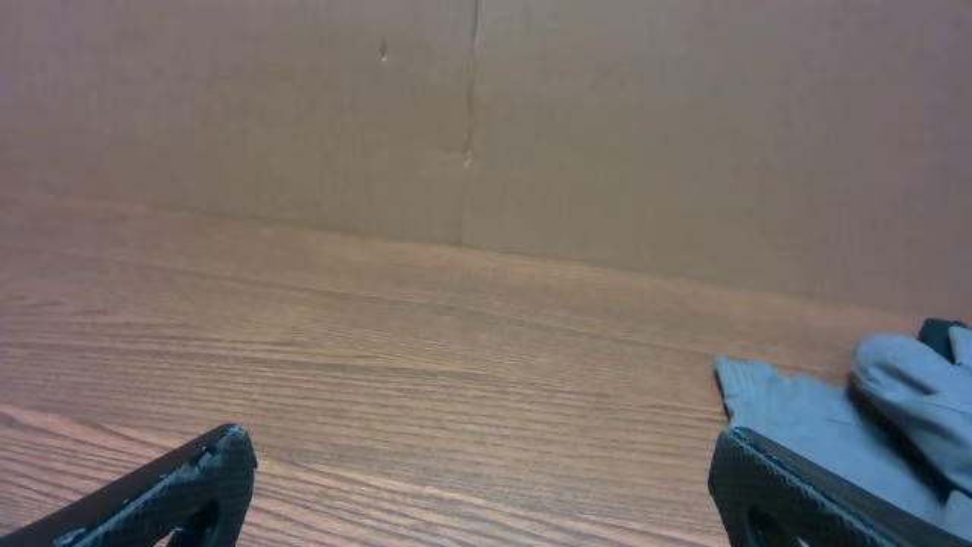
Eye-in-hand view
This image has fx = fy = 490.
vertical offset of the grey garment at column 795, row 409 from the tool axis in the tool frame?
Down: 19.2 cm

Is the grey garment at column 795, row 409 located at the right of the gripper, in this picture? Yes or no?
Yes

